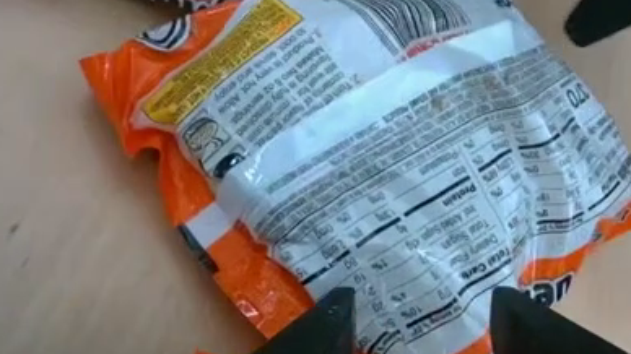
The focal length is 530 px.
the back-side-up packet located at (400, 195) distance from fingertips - 0.024 meters
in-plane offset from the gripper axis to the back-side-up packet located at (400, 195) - 0.004 meters to the left, 0.021 meters up
